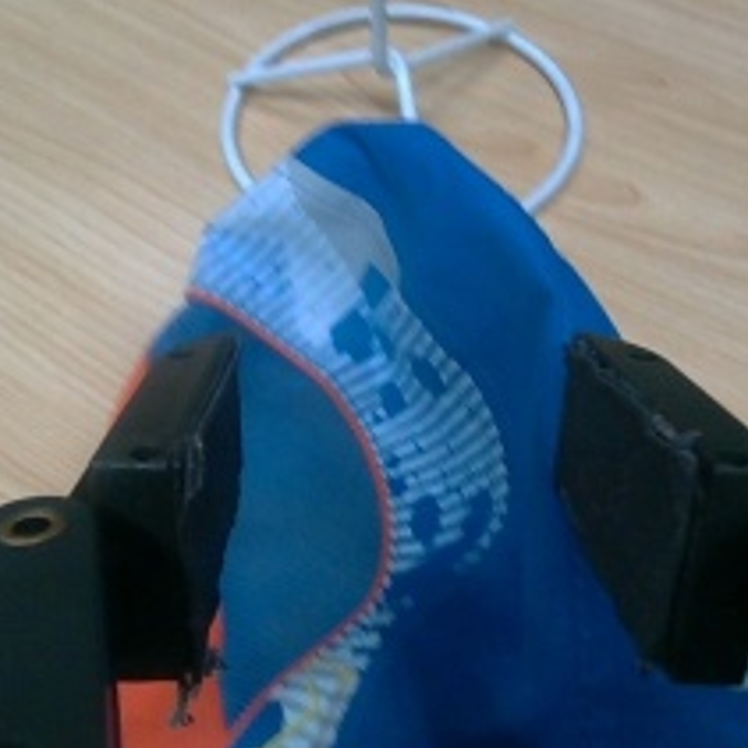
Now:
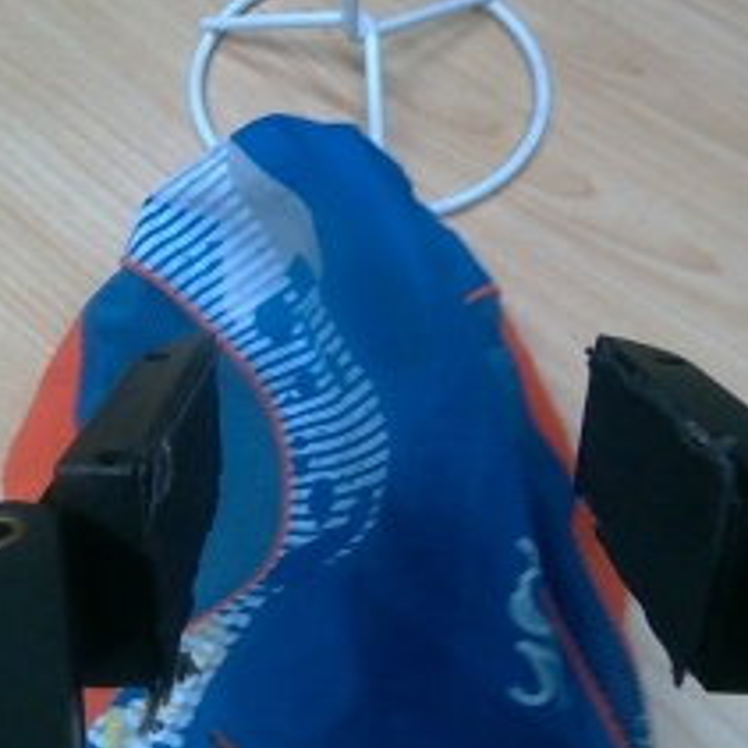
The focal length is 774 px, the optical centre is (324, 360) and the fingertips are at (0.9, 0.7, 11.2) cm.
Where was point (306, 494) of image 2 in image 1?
[408, 516]
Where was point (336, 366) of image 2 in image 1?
[425, 368]
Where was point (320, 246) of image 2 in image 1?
[396, 251]
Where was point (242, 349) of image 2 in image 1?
[323, 368]
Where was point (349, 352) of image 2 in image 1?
[441, 351]
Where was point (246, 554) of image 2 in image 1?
[352, 586]
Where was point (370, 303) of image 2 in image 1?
[455, 301]
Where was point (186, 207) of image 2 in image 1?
[248, 231]
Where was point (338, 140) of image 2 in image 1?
[410, 138]
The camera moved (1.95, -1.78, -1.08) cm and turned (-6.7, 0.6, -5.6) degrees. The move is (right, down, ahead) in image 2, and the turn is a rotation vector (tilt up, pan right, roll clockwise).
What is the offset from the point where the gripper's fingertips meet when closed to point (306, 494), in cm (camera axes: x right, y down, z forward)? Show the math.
Match in image 1: (408, 516)
Lens distortion: small
With the camera's turn undone = (408, 516) rotated by (6.7, -0.6, 5.6) degrees = (387, 430)
Parallax in x = 387 - 306 = 81 px
Pixels from centre = 387 - 324 = 63 px
Depth = (focal length * move right - pixels from centre * move ahead) / parallax = (774 * 1.95 - 63 * (-1.08)) / 81 = (1509.3 - (-68.04)) / 81 = 1577.34 / 81 = 19.5 cm
Right of the camera = (x - centre x) * depth / focal length = (306 - 324) * 19.5 / 774 = -0.5 cm
Down from the camera = (y - centre y) * depth / focal length = (494 - 360) * 19.5 / 774 = 3.4 cm
From the fingertips = (right, down, depth) - fingertips = (-0.5, 3.4, 19.5) - (0.9, 0.7, 11.2) = (-1.4, 2.7, 8.3) cm
Between the fingers? no
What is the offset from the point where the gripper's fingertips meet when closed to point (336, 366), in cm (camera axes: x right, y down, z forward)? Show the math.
Match in image 1: (425, 368)
Lens distortion: small
With the camera's turn undone = (425, 368) rotated by (6.7, -0.6, 5.6) degrees = (420, 287)
Parallax in x = 420 - 336 = 84 px
Pixels from centre = 420 - 324 = 96 px
Depth = (focal length * move right - pixels from centre * move ahead) / parallax = (774 * 1.95 - 96 * (-1.08)) / 84 = (1509.3 - (-103.68)) / 84 = 1612.98 / 84 = 19.2 cm
Right of the camera = (x - centre x) * depth / focal length = (336 - 324) * 19.2 / 774 = 0.3 cm
Down from the camera = (y - centre y) * depth / focal length = (366 - 360) * 19.2 / 774 = 0.1 cm
From the fingertips = (right, down, depth) - fingertips = (0.3, 0.1, 19.2) - (0.9, 0.7, 11.2) = (-0.6, -0.6, 8.0) cm
Between the fingers? no
